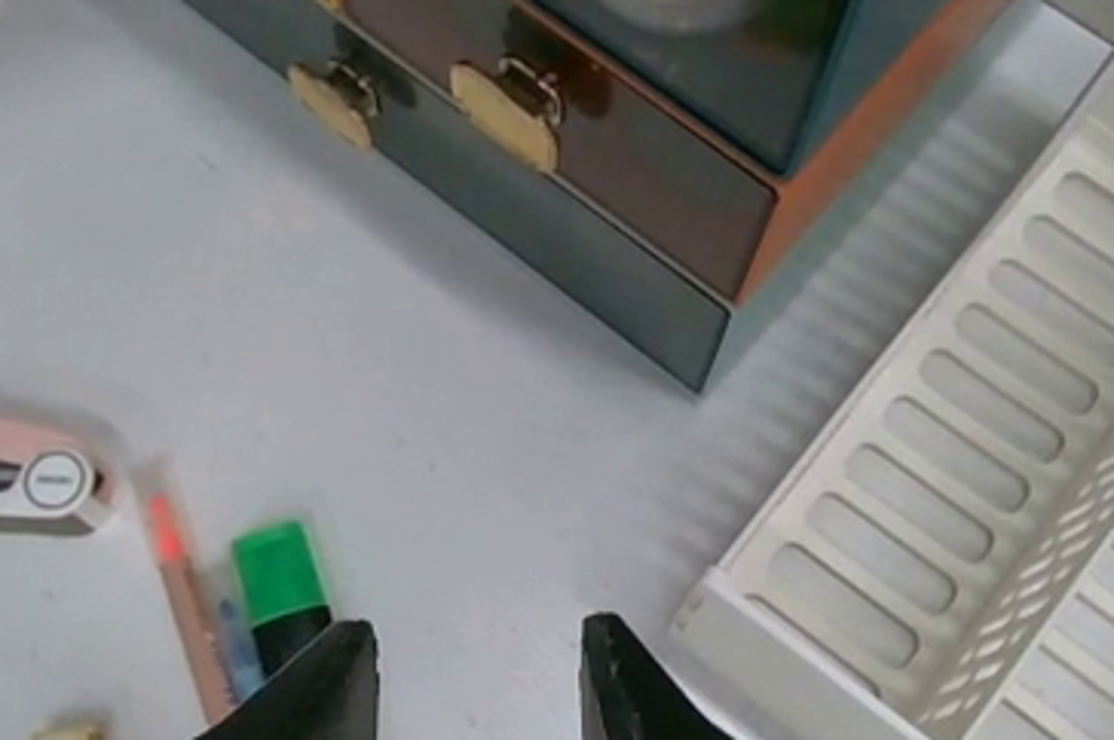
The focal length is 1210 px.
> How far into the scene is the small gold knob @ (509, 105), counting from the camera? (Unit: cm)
33.3
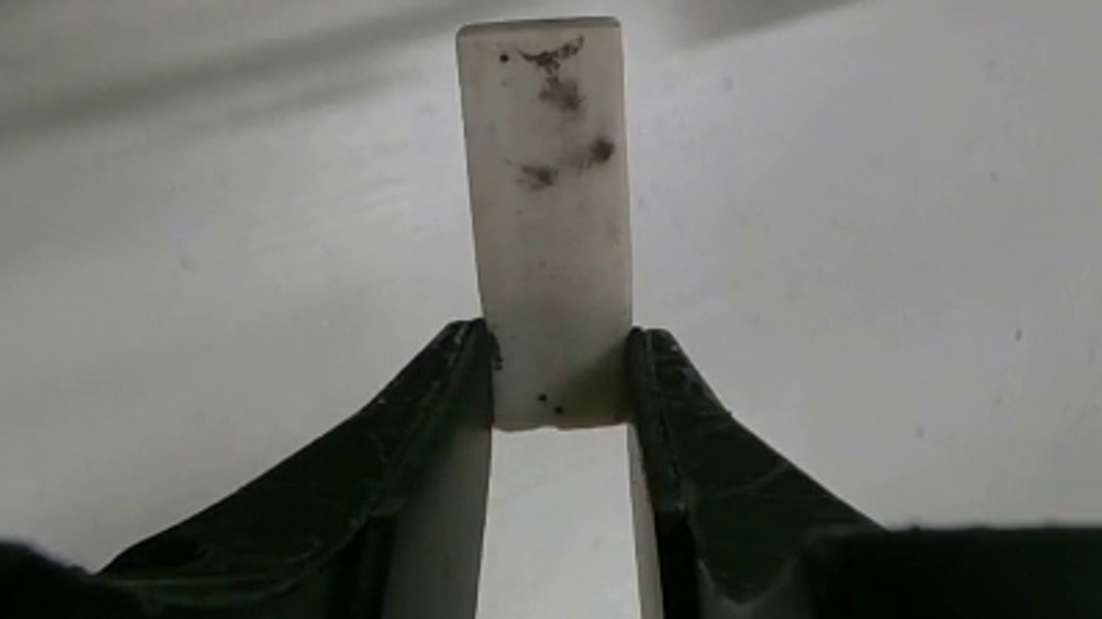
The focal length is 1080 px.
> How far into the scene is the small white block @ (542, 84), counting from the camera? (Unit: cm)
13.3
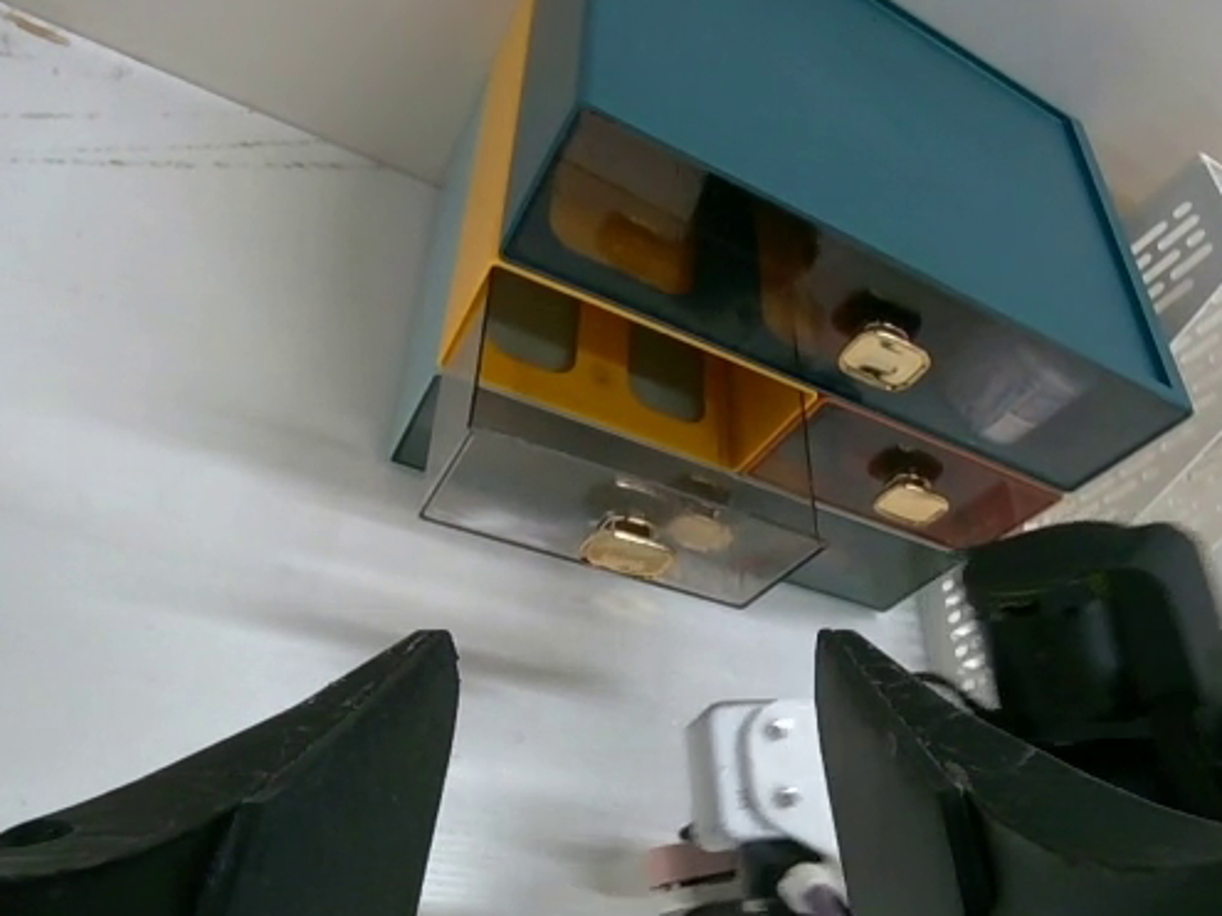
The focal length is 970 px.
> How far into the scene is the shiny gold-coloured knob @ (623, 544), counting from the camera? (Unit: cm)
38.0
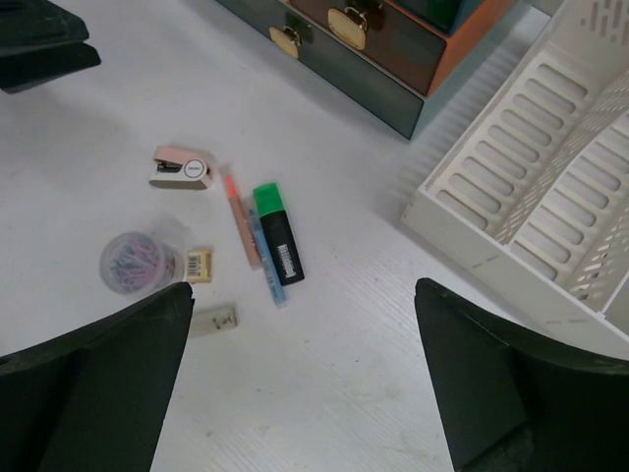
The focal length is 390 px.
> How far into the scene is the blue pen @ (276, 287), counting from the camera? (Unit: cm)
37.9
